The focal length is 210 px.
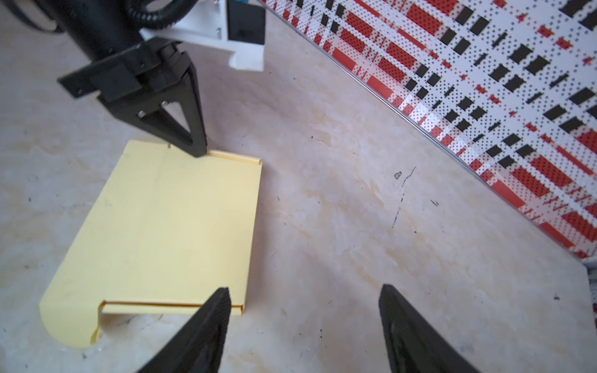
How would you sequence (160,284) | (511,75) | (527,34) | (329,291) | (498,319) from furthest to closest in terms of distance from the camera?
(511,75), (527,34), (498,319), (329,291), (160,284)

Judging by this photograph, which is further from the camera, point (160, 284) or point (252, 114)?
point (252, 114)

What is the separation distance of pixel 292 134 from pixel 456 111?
0.374 meters

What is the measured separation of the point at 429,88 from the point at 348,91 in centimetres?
18.2

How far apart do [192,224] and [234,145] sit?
0.138m

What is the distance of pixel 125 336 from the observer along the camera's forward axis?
0.180m

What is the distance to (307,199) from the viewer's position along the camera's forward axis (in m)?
0.297

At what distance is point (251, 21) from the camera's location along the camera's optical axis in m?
0.173

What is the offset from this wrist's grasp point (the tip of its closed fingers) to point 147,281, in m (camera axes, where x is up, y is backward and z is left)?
(-0.024, -0.075, 0.125)

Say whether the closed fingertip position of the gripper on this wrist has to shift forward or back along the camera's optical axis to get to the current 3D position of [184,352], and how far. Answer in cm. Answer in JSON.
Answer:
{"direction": "back", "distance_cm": 3.3}

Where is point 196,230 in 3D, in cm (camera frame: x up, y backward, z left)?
(-4.2, -19.9, 9.9)

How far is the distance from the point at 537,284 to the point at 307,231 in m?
0.400

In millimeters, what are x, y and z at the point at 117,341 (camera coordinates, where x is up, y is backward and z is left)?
(-125, -177, 156)

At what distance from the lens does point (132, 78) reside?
0.147m

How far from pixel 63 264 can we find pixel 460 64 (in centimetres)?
61.7

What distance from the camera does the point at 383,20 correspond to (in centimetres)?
44.2

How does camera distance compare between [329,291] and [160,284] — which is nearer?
[160,284]

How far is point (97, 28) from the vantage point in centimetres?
14.2

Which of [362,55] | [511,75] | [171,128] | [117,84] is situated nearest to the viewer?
[117,84]

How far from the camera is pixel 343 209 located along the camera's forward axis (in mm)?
306

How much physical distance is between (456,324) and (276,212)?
10.61 inches

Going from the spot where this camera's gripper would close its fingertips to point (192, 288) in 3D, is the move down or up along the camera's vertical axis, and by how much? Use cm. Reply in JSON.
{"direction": "down", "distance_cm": 3.1}

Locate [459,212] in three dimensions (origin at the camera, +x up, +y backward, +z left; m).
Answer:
(-0.048, -0.372, -0.283)

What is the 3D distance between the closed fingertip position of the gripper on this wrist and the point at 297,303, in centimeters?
15.3

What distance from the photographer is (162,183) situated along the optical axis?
0.696 feet

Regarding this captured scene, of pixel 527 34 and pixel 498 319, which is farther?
pixel 527 34

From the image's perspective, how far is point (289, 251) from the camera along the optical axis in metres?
0.255
